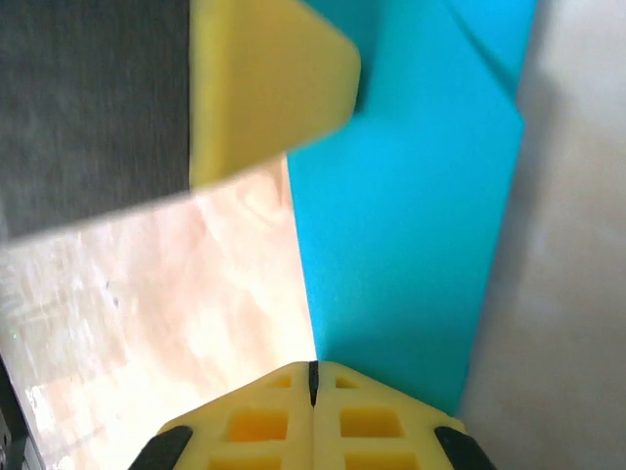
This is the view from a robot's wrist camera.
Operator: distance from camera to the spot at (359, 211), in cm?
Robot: Around 8.2 centimetres
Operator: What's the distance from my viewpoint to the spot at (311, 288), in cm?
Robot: Around 9.3 centimetres
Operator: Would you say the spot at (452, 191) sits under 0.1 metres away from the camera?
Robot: Yep
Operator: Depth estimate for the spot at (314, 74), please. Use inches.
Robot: Around 2.7 inches
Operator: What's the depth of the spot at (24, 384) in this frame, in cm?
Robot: Around 27.4 centimetres
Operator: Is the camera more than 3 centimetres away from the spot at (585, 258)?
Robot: Yep
